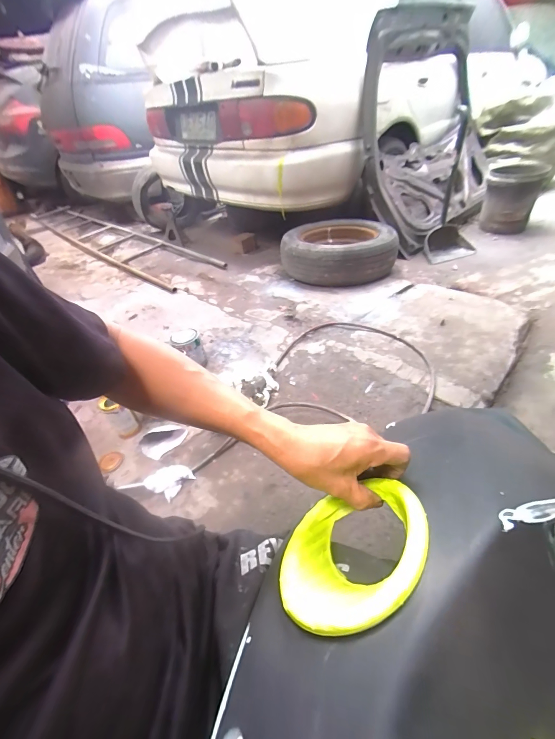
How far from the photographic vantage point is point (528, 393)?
969 millimetres

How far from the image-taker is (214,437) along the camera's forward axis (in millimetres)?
914

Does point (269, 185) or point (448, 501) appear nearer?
point (448, 501)

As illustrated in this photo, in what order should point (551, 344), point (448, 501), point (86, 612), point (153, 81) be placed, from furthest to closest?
1. point (153, 81)
2. point (551, 344)
3. point (448, 501)
4. point (86, 612)

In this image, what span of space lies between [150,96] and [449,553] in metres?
2.798

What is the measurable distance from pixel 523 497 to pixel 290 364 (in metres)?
0.857

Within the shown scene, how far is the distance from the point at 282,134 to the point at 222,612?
1.796m

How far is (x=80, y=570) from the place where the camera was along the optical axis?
7.87 inches

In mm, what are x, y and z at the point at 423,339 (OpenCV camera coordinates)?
(518, -107, 1128)

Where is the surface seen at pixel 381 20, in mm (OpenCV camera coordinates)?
(501, -1681, 1529)

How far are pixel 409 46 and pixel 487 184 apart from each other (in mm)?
880

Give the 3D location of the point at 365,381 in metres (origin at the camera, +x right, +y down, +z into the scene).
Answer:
(0.283, 0.038, 1.017)

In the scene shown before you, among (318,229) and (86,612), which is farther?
(318,229)

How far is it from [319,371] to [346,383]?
99 mm

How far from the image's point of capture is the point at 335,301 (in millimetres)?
1433

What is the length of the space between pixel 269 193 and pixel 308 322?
2.827 ft

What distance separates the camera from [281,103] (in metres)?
1.380

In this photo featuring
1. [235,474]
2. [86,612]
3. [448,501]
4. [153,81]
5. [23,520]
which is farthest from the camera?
[153,81]

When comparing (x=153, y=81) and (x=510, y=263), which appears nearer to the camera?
(x=510, y=263)

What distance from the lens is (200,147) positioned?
5.965ft

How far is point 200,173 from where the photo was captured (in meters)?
1.879

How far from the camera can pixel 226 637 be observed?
0.900 ft

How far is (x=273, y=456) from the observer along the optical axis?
0.338 m
